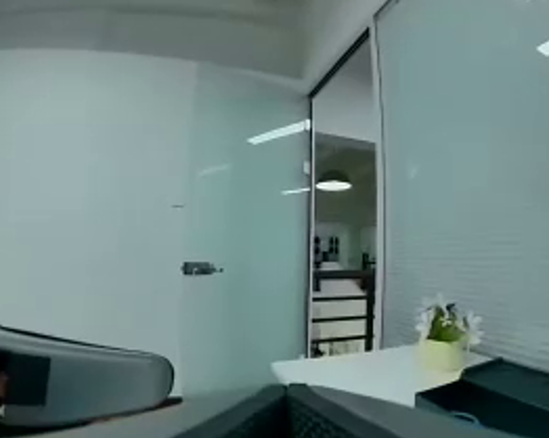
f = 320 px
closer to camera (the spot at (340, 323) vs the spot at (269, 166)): the spot at (269, 166)
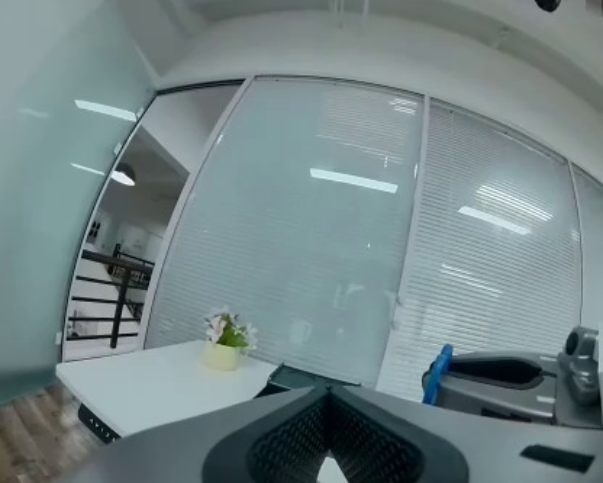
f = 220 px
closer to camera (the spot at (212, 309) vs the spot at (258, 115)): the spot at (212, 309)
